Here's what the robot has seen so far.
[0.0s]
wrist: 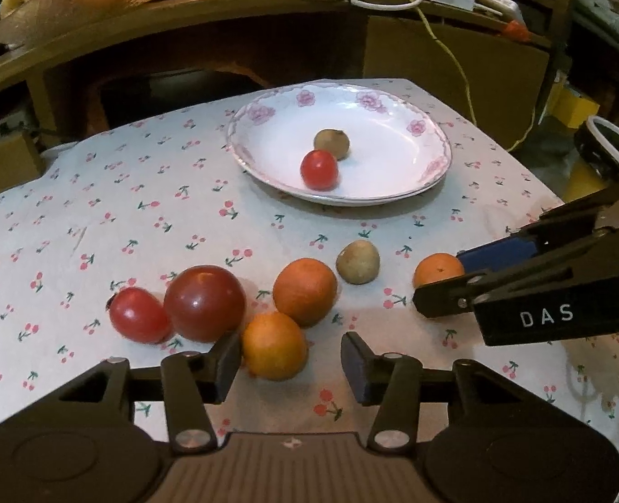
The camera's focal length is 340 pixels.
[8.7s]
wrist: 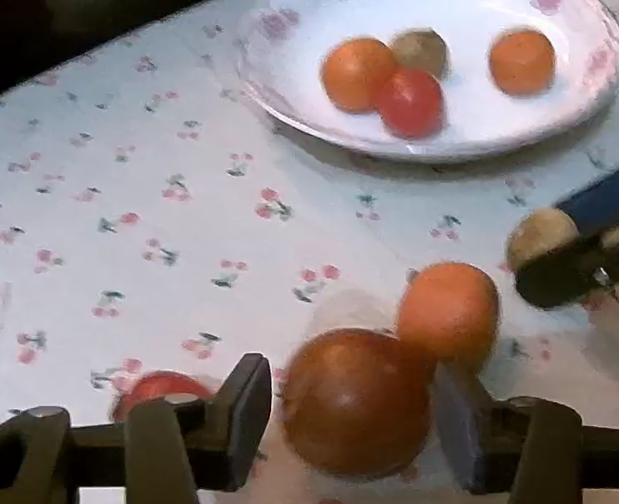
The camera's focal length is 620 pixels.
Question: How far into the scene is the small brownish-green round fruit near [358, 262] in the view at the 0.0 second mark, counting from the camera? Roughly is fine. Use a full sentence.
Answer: From the lens, the small brownish-green round fruit near [358, 262] in the view at the 0.0 second mark is about 19 cm away.

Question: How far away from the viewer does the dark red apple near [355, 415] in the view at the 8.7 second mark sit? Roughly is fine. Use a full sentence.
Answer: Along the camera's viewing axis, the dark red apple near [355, 415] in the view at the 8.7 second mark is 14 cm out.

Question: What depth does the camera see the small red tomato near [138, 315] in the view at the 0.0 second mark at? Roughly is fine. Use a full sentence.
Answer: The scene depth at the small red tomato near [138, 315] in the view at the 0.0 second mark is 16 cm.

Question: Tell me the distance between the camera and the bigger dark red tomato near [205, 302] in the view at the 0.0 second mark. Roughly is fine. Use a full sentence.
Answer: From the lens, the bigger dark red tomato near [205, 302] in the view at the 0.0 second mark is about 15 cm away.

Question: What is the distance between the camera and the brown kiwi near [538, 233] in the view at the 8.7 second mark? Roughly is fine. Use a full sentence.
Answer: The image puts the brown kiwi near [538, 233] in the view at the 8.7 second mark at a depth of 20 cm.

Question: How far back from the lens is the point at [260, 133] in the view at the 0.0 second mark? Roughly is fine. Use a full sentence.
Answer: Measured from the camera, the point at [260, 133] in the view at the 0.0 second mark is 28 cm away.

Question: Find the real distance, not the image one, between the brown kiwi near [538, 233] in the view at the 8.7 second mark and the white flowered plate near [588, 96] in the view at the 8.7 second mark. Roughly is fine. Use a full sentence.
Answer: The vector from the brown kiwi near [538, 233] in the view at the 8.7 second mark to the white flowered plate near [588, 96] in the view at the 8.7 second mark has a length of 8 cm.

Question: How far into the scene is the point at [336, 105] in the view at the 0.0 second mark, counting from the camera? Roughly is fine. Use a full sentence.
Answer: The point at [336, 105] in the view at the 0.0 second mark has a depth from the camera of 32 cm.

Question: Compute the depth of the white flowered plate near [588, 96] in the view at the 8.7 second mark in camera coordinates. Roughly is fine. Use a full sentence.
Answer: From where the picture was taken, the white flowered plate near [588, 96] in the view at the 8.7 second mark is about 23 cm away.

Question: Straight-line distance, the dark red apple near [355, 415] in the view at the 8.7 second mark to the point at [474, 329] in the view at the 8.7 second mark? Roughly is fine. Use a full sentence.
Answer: Between the dark red apple near [355, 415] in the view at the 8.7 second mark and the point at [474, 329] in the view at the 8.7 second mark, the distance is 5 cm.

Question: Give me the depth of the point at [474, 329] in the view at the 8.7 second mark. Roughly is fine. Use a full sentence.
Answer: The distance from the camera to the point at [474, 329] in the view at the 8.7 second mark is 17 cm.

